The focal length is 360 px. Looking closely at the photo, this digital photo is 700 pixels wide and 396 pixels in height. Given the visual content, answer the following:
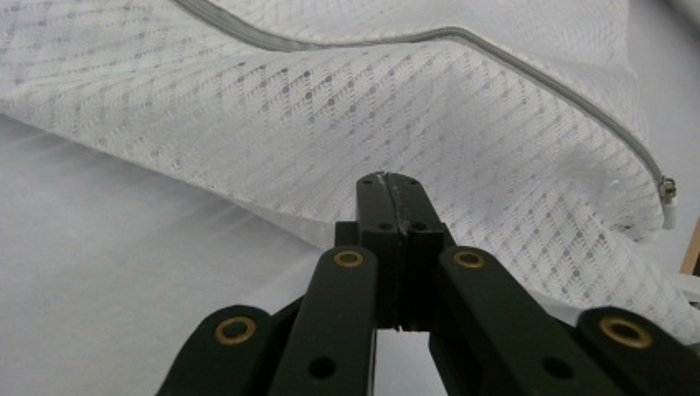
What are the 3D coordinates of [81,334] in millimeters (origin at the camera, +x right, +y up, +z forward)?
(-73, -37, 97)

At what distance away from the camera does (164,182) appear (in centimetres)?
10.6

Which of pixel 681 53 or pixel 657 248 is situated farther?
pixel 681 53

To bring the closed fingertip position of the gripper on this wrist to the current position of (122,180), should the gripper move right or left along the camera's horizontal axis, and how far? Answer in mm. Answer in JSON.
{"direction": "left", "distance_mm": 77}

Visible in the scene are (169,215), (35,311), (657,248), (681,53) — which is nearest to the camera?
(35,311)

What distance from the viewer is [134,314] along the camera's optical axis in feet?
0.34

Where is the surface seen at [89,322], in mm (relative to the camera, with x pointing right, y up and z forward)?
(-72, -34, 98)

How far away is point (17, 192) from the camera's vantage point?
102mm

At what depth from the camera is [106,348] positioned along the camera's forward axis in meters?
0.10

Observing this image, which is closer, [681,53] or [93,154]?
[93,154]

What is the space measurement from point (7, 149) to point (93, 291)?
0.05m

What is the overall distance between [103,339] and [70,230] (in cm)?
3.3

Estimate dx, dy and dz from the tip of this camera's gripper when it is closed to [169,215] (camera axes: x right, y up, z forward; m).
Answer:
(-0.070, -0.004, 0.006)

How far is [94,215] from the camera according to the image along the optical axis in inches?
4.28

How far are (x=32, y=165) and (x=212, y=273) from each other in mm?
61

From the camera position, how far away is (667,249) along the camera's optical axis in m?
0.21

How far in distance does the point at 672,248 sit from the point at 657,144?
0.250ft

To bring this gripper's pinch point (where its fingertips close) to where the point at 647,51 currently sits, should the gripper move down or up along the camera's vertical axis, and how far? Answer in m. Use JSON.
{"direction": "up", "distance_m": 0.117}

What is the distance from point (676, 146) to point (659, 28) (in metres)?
0.12

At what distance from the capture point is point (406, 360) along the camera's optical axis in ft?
0.42

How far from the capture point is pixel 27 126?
0.314ft

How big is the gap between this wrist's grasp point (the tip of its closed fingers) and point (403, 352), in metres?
0.06

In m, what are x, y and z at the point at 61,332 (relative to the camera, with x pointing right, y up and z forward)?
(-0.078, -0.036, 0.096)

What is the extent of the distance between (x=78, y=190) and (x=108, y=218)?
0.01m

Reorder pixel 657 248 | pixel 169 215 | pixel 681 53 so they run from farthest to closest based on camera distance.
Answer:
pixel 681 53 → pixel 657 248 → pixel 169 215

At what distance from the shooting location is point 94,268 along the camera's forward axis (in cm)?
10.3
